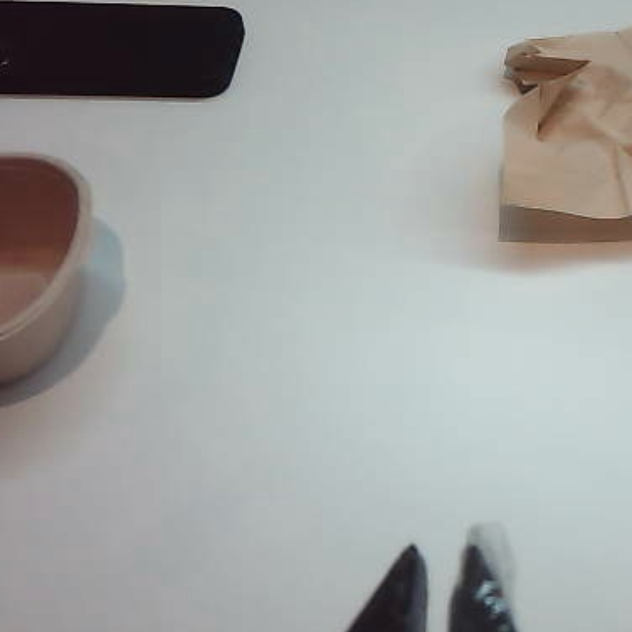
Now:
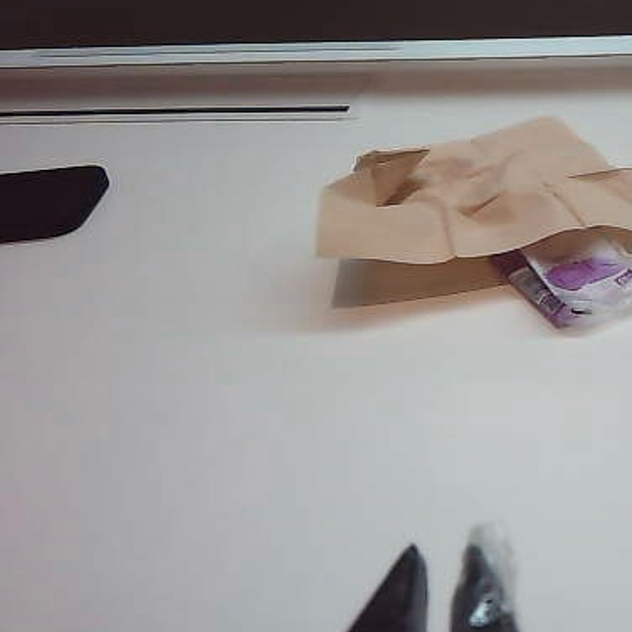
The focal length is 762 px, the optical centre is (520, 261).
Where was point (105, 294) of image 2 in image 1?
[272, 186]
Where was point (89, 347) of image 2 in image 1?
[271, 251]
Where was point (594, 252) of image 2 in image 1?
out of view
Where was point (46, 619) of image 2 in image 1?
[297, 553]
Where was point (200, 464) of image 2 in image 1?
[404, 408]
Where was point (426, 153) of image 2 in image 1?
[586, 64]
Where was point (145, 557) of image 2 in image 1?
[373, 500]
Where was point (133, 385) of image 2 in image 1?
[324, 305]
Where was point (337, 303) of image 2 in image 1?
[502, 234]
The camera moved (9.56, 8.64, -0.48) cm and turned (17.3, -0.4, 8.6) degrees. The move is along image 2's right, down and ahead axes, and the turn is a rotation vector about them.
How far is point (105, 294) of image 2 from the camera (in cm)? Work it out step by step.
Match in image 1: (272, 186)
Lens distortion: small
Corrected for the turn = (272, 186) rotated by (-17.3, 0.4, -8.6) degrees = (281, 456)
Shift in x = 281 - 105 = 176 px
Pixels from centre = 281 - 520 = -239 px
Depth = (focal length * move right - pixels from centre * move ahead) / shift = (762 * 9.56 - (-239) * (-0.48)) / 176 = (7284.72 - 114.72) / 176 = 7170 / 176 = 40.7 cm
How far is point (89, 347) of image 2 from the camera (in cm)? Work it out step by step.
Match in image 1: (271, 251)
Lens distortion: small
Corrected for the turn = (271, 251) rotated by (-17.3, 0.4, -8.6) degrees = (284, 526)
Shift in x = 284 - 89 = 195 px
Pixels from centre = 284 - 520 = -236 px
Depth = (focal length * move right - pixels from centre * move ahead) / shift = (762 * 9.56 - (-236) * (-0.48)) / 195 = (7284.72 - 113.28) / 195 = 7171.44 / 195 = 36.8 cm
